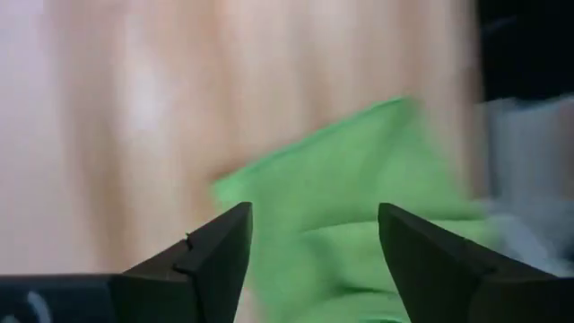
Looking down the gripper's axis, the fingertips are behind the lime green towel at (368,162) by 10 cm.
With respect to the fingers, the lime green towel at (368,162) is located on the right.
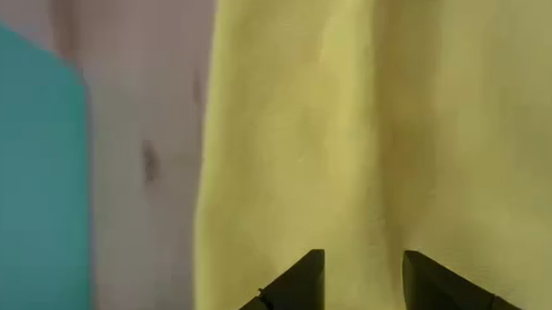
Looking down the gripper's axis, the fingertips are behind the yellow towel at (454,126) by 4 cm.
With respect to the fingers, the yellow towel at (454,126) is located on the right.
